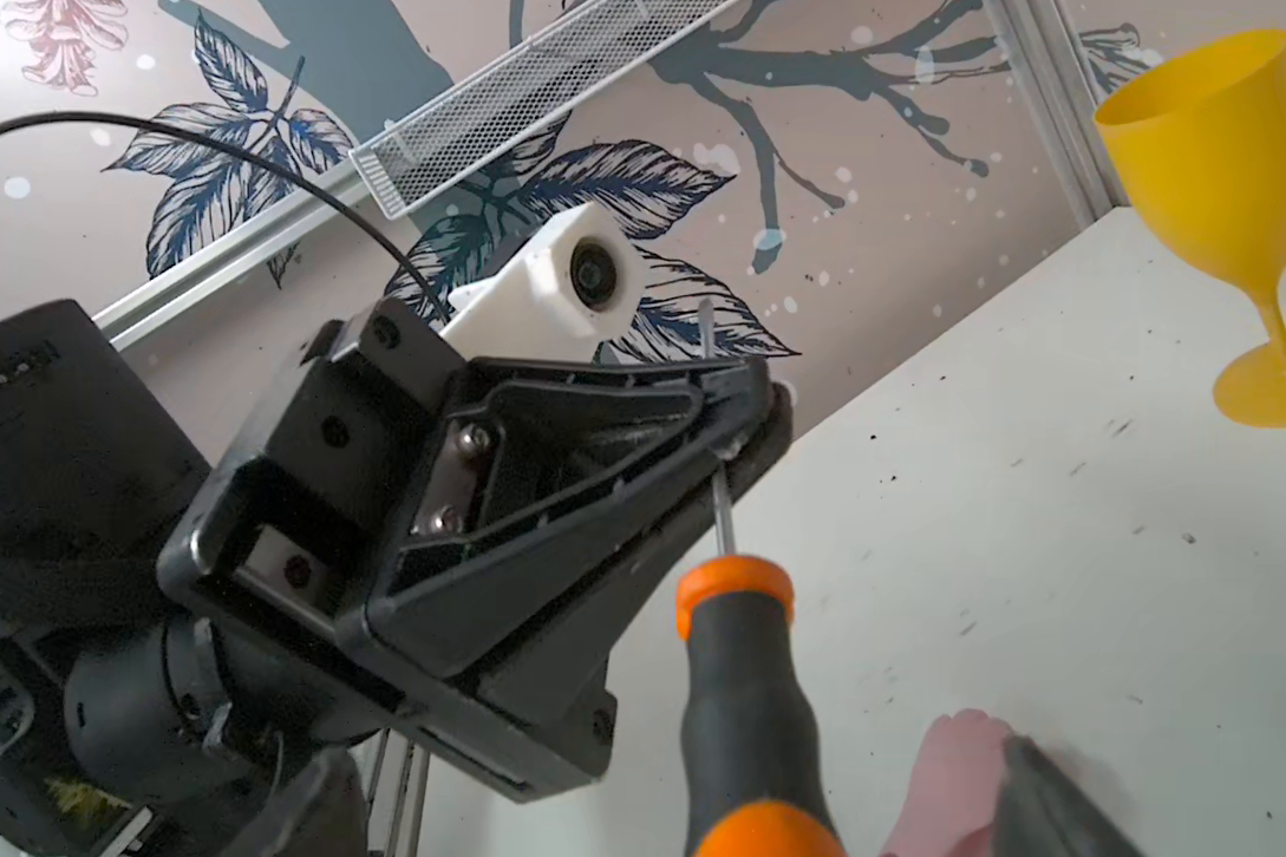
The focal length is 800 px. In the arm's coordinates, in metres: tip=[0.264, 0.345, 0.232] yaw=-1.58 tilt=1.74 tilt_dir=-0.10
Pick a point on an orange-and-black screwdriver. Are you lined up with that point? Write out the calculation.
Orange-and-black screwdriver: at (746, 739)
Spot straight below the gripper: (693, 818)
Error right in the image ≈ 0.008 m
Error up in the image ≈ 0.007 m
Image right, in the arm's axes = (cos(yaw), sin(yaw)) = (cos(-1.58), sin(-1.58)) = (-0.009, -1.000)
Image up, in the arm's axes = (-sin(yaw), cos(yaw)) = (1.000, -0.009)
Move = error right × image right + error up × image up = 0.008 × (-0.009, -1.000) + 0.007 × (1.000, -0.009) = (0.007, -0.008) m
New position = tip + move = (0.264, 0.345) + (0.007, -0.008) = (0.271, 0.337) m
Length of the move = √(0.007² + (-0.008)²) = 0.011 m
Lined up (within 0.02 m)? 0.011 < 0.02, so yes
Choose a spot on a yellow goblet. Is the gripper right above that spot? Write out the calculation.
Yellow goblet: at (1231, 172)
Spot straight below the gripper: (693, 818)
Error right in the image ≈ 0.237 m
Error up in the image ≈ 0.273 m
Image right, in the arm's axes = (cos(yaw), sin(yaw)) = (cos(-1.58), sin(-1.58)) = (-0.009, -1.000)
Image up, in the arm's axes = (-sin(yaw), cos(yaw)) = (1.000, -0.009)
Move = error right × image right + error up × image up = 0.237 × (-0.009, -1.000) + 0.273 × (1.000, -0.009) = (0.271, -0.239) m
New position = tip + move = (0.264, 0.345) + (0.271, -0.239) = (0.535, 0.106) m
Length of the move = √(0.271² + (-0.239)²) = 0.361 m
Lined up (within 0.02 m)? 0.361 ≥ 0.02, so no
